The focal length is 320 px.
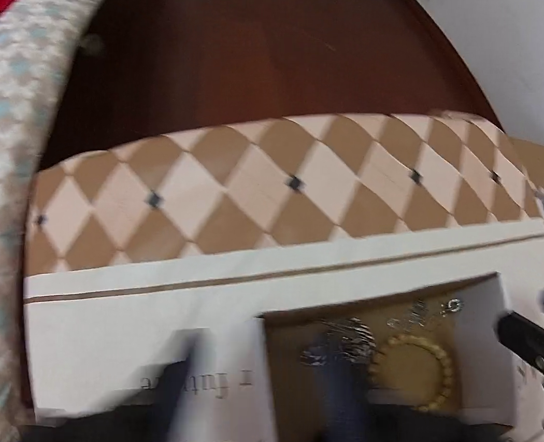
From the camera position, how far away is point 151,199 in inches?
10.12

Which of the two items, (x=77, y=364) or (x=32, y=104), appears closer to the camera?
(x=77, y=364)

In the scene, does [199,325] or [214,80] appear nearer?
[199,325]

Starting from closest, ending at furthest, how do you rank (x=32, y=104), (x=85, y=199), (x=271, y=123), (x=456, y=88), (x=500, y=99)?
1. (x=85, y=199)
2. (x=271, y=123)
3. (x=32, y=104)
4. (x=500, y=99)
5. (x=456, y=88)

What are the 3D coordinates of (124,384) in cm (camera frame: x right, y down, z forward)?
(-11.3, 12.3, 20.1)

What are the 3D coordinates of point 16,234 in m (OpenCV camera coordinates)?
(-0.290, 0.008, 0.277)

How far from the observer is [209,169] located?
27.0 cm

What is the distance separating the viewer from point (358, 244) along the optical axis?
0.838 ft

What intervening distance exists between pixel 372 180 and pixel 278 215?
9.4 centimetres

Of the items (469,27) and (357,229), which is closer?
(357,229)

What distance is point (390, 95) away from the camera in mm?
935

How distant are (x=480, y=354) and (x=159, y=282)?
26.1cm

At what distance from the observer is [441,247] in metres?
0.261

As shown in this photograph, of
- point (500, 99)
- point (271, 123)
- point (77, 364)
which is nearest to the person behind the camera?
point (77, 364)

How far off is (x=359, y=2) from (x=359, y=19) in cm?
17.8

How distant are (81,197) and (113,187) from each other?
34 mm

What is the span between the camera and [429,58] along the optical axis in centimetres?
105.4

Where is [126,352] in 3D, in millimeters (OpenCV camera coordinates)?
(-111, 99, 210)

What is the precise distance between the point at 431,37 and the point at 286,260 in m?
1.386

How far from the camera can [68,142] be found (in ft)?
2.591

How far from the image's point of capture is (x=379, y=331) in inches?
9.01

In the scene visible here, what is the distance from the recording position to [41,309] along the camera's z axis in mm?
215

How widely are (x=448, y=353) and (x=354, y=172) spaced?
7.11 inches
